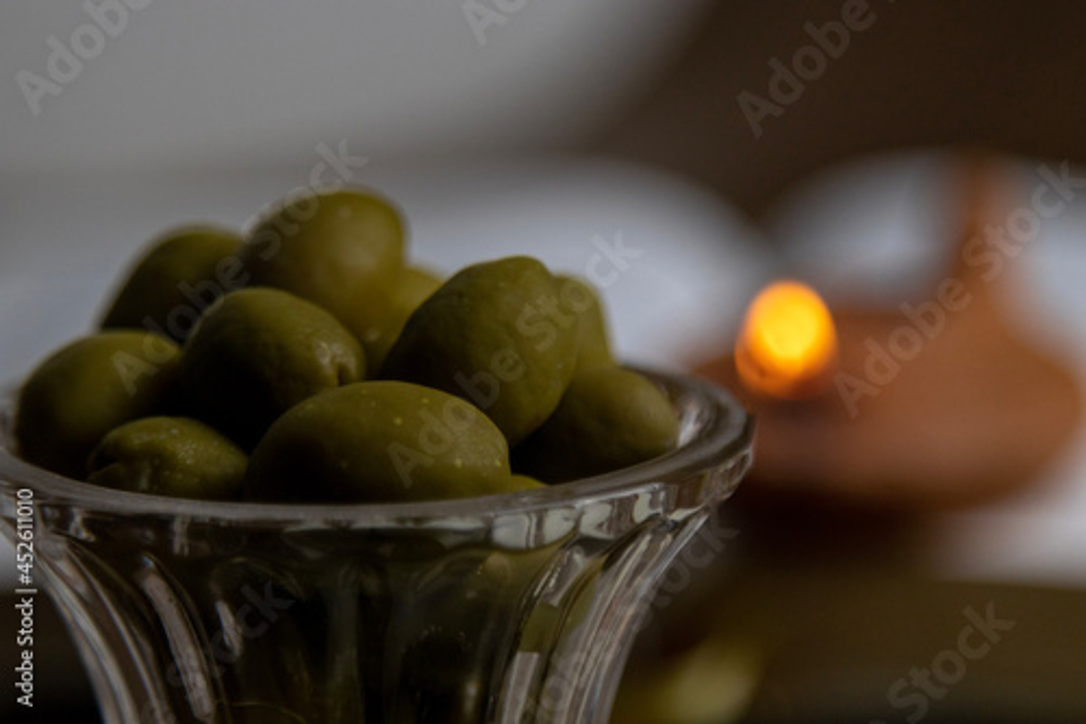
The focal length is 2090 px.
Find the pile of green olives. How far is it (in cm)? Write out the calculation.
Position in the image: (335, 370)
Edge pixels: (35, 370), (667, 403)
Apparent size = sqrt((667 - 35)^2 + (403 - 370)^2) = 633 px
Real size ≈ 6.6 cm
Depth = focal length * real size / apparent size = 2090 * 6.6 / 633 = 21.8 cm
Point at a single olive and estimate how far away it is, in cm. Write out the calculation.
Position in the image: (379, 448)
Edge pixels: (253, 453), (504, 442)
Apparent size = sqrt((504 - 253)^2 + (453 - 442)^2) = 251 px
Real size ≈ 2.4 cm
Depth = focal length * real size / apparent size = 2090 * 2.4 / 251 = 20.0 cm
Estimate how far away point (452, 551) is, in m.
0.195
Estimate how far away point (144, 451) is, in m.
0.207
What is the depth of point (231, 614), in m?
0.202
